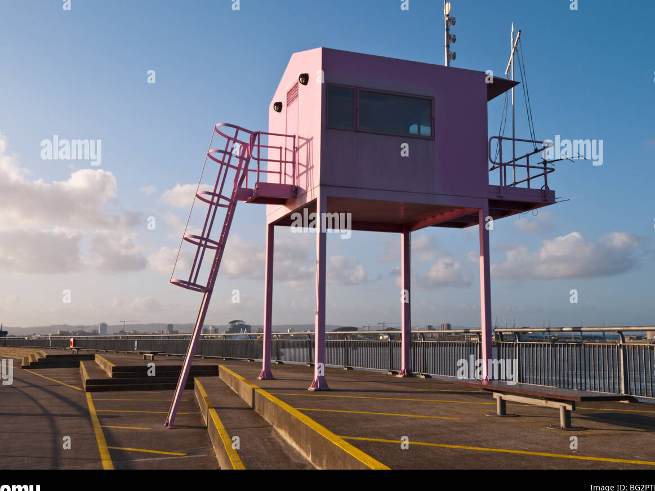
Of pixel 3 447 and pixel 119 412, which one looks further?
pixel 119 412

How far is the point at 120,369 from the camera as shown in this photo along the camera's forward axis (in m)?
18.9

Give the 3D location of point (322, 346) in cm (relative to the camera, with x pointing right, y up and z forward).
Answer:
(-9, -209, 1119)

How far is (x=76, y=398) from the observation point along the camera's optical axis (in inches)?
612

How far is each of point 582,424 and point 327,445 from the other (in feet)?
13.1

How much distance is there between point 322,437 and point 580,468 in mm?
2509

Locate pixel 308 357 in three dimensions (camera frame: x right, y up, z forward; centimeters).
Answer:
(-71, -426, 2051)

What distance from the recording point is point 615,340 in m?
10.8

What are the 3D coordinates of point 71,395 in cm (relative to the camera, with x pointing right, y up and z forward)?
(-775, -454, 1618)

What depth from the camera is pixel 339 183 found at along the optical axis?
11742 millimetres

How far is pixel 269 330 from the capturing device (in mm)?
13965

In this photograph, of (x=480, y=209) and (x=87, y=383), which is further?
(x=87, y=383)

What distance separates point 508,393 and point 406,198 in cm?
556

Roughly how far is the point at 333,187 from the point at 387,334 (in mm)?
6476

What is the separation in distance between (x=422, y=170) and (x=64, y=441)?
30.1ft

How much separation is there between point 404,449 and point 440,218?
31.3 feet

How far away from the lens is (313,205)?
1240cm

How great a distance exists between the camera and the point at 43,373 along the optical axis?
24.3 meters

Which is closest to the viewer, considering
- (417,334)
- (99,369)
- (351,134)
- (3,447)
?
(3,447)

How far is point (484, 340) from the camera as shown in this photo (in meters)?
12.4

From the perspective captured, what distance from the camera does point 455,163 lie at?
1285 cm

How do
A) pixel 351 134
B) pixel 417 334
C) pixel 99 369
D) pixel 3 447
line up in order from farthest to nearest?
pixel 99 369
pixel 417 334
pixel 351 134
pixel 3 447

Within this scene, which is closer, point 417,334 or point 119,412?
point 119,412
